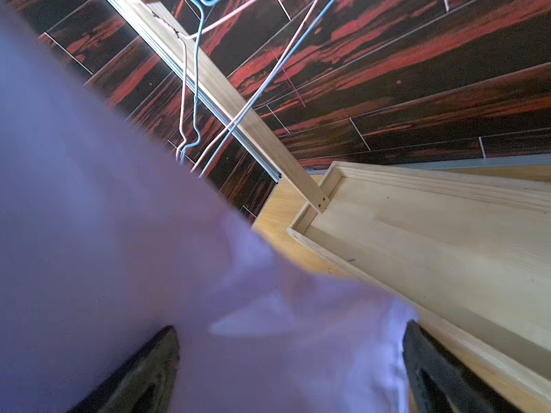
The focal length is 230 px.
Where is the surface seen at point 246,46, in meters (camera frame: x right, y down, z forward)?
(-0.066, -0.346, 0.535)

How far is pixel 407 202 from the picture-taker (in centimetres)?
47.2

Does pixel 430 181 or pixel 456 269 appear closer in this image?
pixel 456 269

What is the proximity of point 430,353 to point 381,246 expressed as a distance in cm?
41.8

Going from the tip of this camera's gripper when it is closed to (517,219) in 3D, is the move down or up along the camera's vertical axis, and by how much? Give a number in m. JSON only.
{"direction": "up", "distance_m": 0.032}

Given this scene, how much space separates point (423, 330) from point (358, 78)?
472 mm

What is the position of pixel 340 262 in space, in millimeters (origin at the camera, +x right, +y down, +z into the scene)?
(130, 104, 455)

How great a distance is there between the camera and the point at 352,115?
53.1 centimetres

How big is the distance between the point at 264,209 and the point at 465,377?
32.03 inches

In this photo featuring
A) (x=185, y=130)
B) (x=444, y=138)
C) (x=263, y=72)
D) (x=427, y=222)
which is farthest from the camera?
(x=185, y=130)

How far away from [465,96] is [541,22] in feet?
0.38

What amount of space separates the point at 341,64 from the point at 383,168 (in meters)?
0.22

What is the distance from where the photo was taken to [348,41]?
1.317ft

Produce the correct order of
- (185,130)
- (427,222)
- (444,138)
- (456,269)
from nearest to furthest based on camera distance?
(456,269) → (427,222) → (444,138) → (185,130)

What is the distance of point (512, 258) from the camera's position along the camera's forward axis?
12.23 inches

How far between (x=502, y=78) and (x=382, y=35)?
0.18 meters

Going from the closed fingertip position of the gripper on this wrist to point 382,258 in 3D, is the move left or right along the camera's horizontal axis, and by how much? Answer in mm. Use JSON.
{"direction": "right", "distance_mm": 205}

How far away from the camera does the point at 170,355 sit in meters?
0.10

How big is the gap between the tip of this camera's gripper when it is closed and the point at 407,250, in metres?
0.41

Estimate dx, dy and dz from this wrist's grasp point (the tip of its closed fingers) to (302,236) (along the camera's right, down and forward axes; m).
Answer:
(0.064, 0.020, 0.477)

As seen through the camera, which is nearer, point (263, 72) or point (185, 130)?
point (263, 72)

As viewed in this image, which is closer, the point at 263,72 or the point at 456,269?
the point at 456,269

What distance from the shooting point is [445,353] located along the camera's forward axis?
0.07 meters

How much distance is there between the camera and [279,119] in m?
0.70

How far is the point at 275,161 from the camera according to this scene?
534 mm

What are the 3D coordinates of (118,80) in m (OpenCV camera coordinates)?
(-0.446, -0.335, 0.675)

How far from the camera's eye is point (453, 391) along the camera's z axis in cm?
6.4
